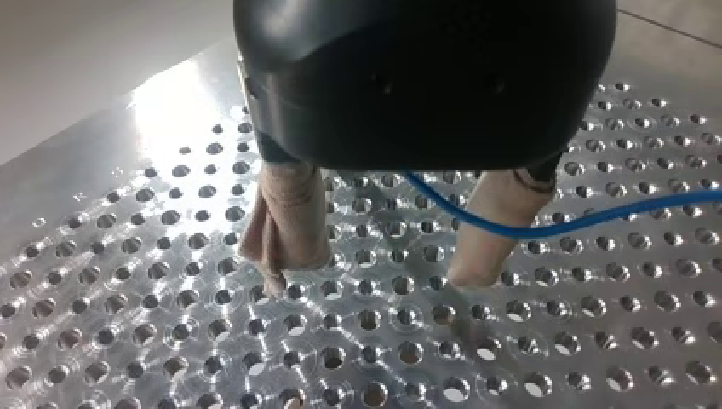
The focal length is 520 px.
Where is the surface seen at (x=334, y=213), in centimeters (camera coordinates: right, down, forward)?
(-1.4, -0.3, 23.0)

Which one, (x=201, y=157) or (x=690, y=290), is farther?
(x=201, y=157)

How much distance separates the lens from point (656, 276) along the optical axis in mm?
204

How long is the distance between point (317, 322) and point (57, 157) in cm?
16.4

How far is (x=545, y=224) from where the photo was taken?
0.222 m

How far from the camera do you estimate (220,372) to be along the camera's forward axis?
187 mm

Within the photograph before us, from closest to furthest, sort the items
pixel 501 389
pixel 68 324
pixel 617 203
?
pixel 501 389 → pixel 68 324 → pixel 617 203

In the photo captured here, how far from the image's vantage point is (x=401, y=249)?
217mm

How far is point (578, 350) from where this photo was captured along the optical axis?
18.7cm

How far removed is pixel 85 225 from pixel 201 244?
5.5cm

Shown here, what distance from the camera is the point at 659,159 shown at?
0.801 feet

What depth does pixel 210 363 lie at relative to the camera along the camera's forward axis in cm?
18.9

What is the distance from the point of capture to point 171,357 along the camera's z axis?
0.627 feet

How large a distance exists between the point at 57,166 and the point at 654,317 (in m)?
0.273

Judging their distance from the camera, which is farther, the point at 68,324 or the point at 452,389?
the point at 68,324

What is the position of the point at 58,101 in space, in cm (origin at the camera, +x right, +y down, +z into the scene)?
(-17.0, -6.6, 28.7)

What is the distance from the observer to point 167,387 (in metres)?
0.184

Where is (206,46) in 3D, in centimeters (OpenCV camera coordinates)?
(-9.7, -10.5, 31.4)

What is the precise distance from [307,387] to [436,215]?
0.092 meters

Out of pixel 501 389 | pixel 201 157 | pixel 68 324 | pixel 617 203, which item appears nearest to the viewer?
pixel 501 389

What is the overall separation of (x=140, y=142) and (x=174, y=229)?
2.49 inches

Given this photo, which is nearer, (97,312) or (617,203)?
(97,312)

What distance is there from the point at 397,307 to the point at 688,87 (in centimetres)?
20.3
